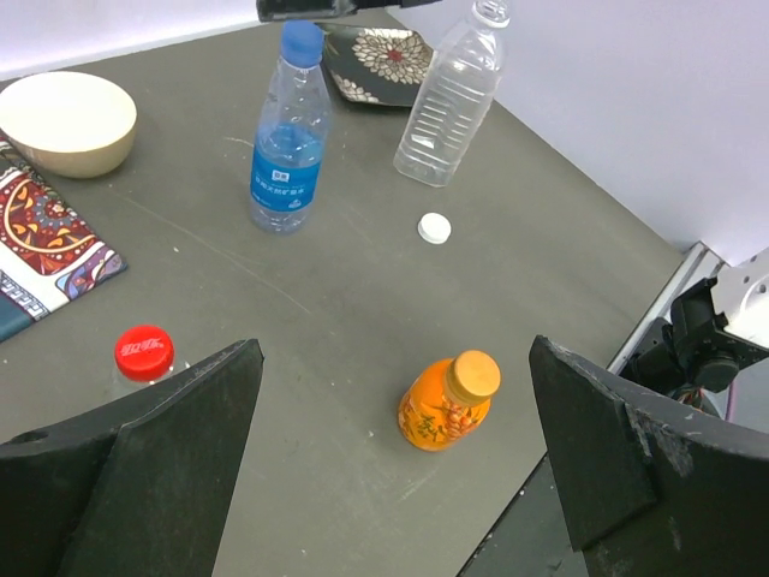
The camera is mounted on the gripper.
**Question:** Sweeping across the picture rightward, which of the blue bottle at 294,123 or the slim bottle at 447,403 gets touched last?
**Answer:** the slim bottle

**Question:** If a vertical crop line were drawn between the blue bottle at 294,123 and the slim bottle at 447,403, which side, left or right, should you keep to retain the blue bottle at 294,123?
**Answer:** left

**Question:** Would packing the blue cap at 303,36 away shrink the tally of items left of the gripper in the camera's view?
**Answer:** yes

